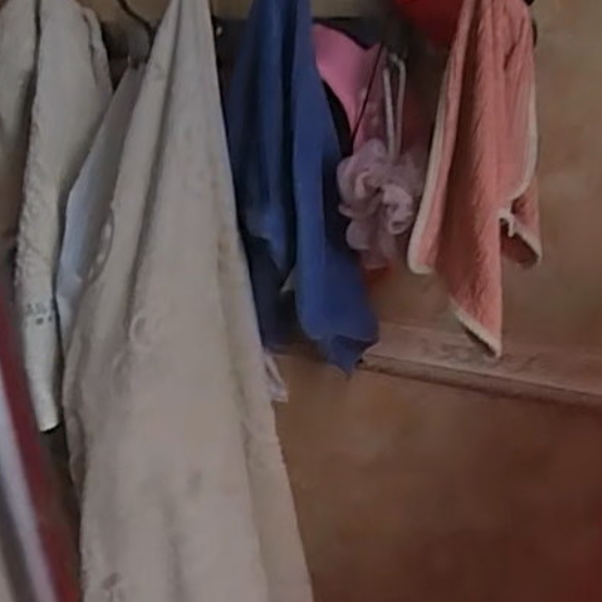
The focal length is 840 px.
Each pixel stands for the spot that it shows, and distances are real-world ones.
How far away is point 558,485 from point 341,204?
1.308 feet

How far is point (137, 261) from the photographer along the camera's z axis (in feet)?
2.61

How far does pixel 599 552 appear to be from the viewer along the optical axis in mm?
915

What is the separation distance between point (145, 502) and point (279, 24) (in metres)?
0.47

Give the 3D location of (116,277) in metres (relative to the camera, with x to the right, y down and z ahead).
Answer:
(-0.175, -0.022, 0.796)

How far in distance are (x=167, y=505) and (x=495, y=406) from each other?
348 mm

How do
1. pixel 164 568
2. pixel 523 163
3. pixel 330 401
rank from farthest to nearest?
pixel 330 401, pixel 164 568, pixel 523 163

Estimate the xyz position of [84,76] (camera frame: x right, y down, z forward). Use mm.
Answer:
(-239, -247, 926)

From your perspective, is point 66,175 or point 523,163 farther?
point 66,175

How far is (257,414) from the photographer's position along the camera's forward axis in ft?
2.88

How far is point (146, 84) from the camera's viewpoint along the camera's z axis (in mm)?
799

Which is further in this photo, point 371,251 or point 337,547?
point 337,547

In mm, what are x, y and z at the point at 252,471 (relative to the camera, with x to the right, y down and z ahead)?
(-53, 185, 910)

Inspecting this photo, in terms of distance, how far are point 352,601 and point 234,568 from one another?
0.821 ft

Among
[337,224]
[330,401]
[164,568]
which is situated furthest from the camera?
[330,401]

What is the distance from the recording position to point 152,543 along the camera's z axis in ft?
2.75

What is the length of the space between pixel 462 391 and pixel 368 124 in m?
0.29

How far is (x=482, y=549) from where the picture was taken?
3.190 ft

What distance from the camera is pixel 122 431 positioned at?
79.1 cm

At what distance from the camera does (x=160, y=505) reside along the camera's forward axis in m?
0.82

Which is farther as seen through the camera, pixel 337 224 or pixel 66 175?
pixel 66 175

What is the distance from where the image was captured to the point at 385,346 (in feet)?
2.89

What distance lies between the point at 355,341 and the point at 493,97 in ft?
1.01
